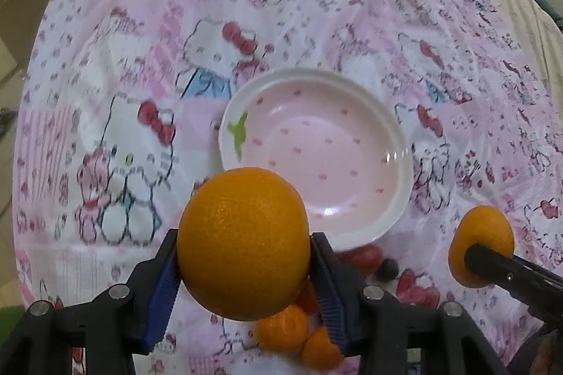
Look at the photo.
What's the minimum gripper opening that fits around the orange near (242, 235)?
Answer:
I'd say 4.7 cm.
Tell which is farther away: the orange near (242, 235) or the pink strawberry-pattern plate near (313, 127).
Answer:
The pink strawberry-pattern plate.
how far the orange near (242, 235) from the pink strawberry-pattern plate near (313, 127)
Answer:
About 23.2 cm, straight-line.
